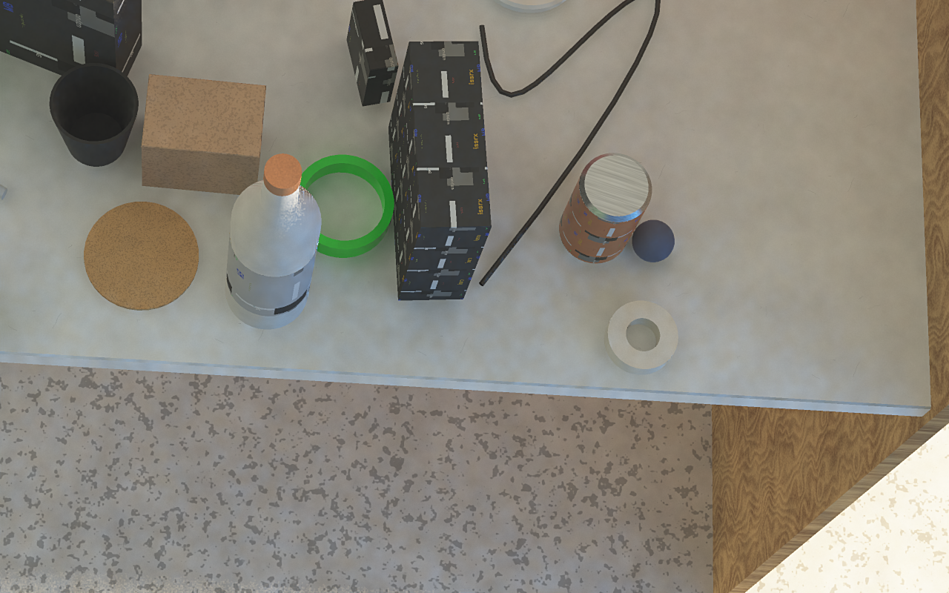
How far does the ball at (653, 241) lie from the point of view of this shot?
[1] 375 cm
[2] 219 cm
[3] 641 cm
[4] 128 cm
2

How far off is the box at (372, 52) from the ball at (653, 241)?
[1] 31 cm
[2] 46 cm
1

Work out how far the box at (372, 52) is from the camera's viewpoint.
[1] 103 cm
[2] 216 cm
2

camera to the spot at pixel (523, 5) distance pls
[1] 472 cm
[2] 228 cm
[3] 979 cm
2

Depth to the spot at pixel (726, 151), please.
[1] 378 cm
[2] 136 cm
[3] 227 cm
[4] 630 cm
3

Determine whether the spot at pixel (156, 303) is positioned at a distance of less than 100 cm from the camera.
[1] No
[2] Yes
1

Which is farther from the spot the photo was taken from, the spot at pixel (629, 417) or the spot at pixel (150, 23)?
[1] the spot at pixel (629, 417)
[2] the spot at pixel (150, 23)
1

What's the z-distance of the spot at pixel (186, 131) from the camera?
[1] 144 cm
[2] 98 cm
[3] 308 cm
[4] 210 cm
4

